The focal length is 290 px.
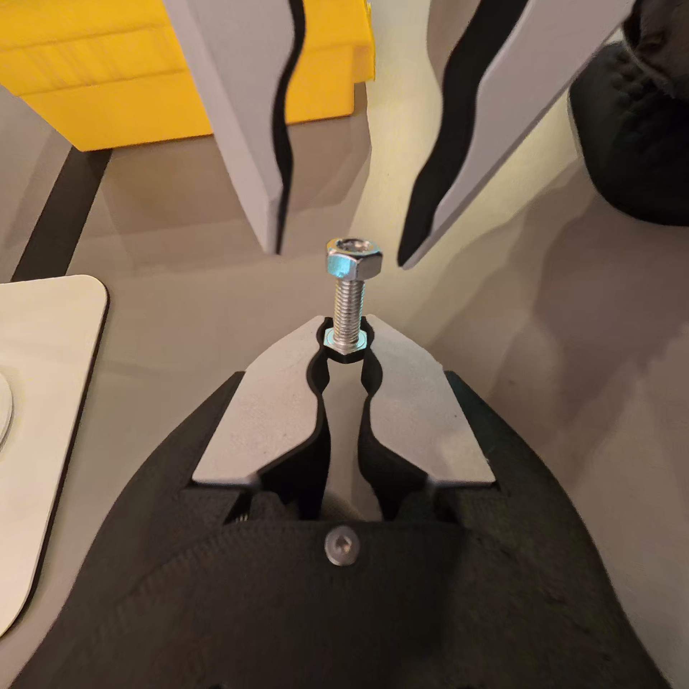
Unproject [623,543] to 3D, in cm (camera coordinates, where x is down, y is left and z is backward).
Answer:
(9.7, -13.6, -14.1)

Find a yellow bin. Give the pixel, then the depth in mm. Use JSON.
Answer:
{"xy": [130, 93], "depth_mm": 233}

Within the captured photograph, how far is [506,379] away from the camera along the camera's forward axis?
0.568 feet

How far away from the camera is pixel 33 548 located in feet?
0.53

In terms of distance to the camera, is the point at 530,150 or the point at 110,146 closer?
the point at 530,150

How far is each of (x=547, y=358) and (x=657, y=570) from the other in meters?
0.11

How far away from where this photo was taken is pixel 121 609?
0.138 feet

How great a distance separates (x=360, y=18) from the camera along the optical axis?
0.656 feet

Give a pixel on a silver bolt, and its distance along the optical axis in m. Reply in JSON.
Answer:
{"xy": [347, 309], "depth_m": 0.098}

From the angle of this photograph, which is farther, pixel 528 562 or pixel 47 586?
pixel 47 586

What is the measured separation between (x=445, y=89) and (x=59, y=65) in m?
0.31

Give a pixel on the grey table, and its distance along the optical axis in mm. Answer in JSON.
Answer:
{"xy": [186, 223], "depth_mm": 240}

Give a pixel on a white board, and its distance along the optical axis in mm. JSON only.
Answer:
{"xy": [45, 373], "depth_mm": 198}

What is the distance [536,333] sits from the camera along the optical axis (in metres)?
0.18

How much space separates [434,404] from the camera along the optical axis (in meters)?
0.08

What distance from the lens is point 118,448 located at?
7.06 inches

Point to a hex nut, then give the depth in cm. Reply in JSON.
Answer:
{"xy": [354, 261], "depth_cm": 8.3}

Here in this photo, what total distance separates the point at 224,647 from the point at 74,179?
387 mm

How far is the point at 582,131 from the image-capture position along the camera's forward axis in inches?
9.03

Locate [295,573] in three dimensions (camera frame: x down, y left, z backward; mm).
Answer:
(36, 8, -46)

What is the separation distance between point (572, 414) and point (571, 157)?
0.664ft

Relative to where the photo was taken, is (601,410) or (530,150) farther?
(530,150)
